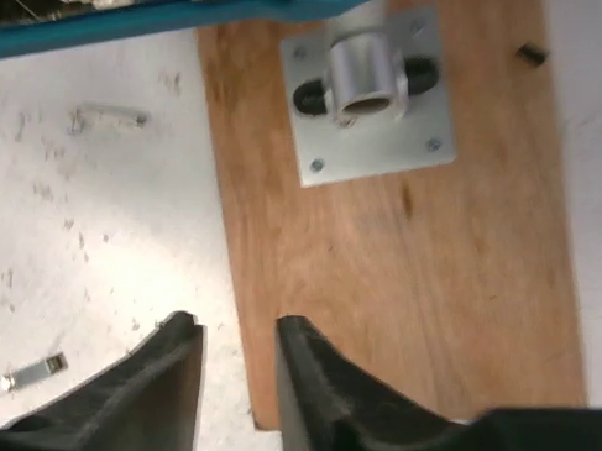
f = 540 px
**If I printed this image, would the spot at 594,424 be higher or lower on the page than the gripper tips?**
The spot at 594,424 is lower in the image.

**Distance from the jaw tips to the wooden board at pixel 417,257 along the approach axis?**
Around 14.7 cm forward.

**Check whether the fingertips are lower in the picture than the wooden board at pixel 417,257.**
Yes.

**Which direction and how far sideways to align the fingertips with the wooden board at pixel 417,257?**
Probably 11.6 cm right.

